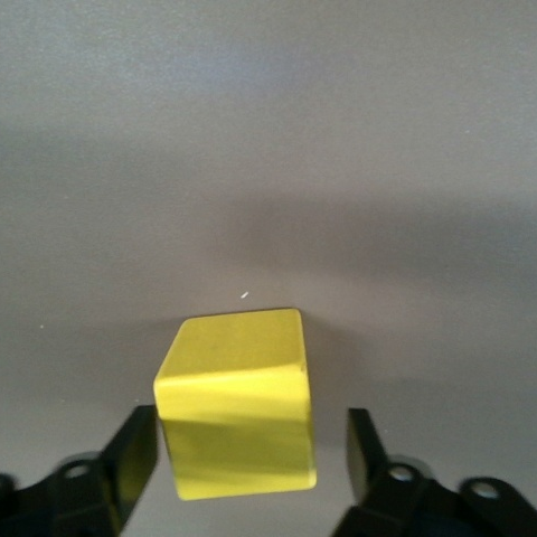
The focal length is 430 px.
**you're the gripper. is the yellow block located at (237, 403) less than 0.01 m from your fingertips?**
no

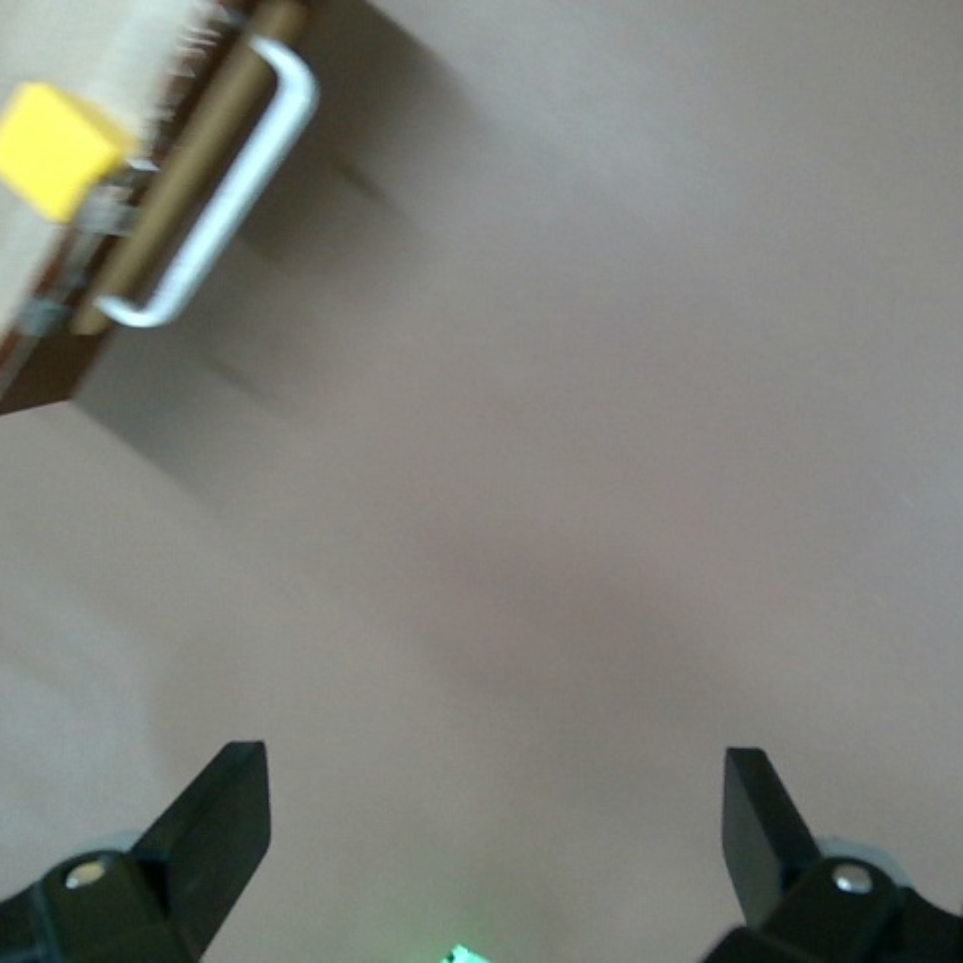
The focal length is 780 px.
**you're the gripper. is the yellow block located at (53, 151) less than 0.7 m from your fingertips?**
yes

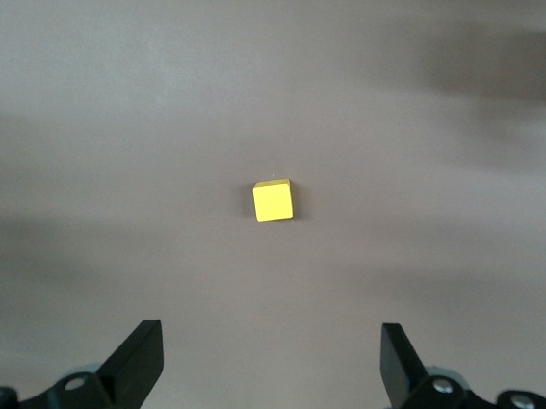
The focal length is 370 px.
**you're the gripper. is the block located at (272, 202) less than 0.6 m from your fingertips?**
yes

